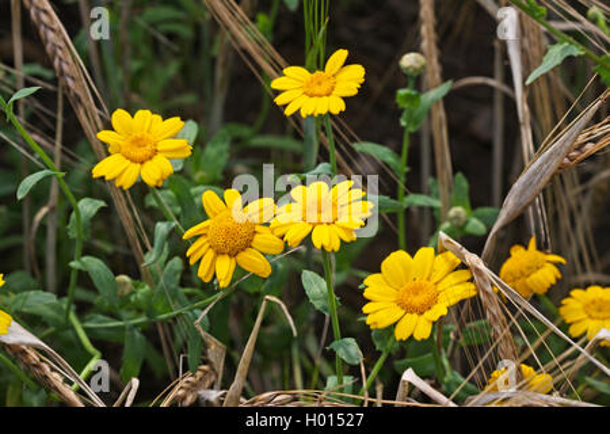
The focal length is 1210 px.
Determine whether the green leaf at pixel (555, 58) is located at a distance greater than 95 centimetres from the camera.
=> No.
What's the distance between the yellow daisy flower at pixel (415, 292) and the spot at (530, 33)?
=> Around 13.9 centimetres.
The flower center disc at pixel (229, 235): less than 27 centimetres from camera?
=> No.
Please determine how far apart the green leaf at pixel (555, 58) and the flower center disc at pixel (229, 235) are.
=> Around 14.8 centimetres.
